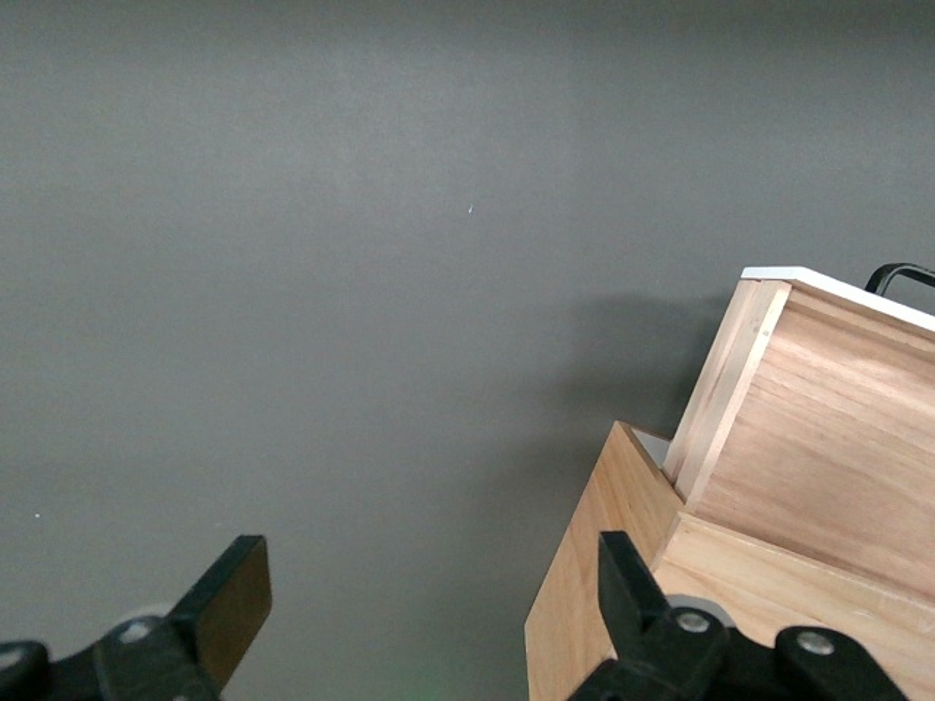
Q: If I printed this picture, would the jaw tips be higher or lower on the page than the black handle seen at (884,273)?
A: lower
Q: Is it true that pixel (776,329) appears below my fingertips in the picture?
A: no
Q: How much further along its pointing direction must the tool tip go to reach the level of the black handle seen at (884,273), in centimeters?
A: 23.9
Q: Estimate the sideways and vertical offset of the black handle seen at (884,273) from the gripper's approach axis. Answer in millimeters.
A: 299 to the right; 100 up
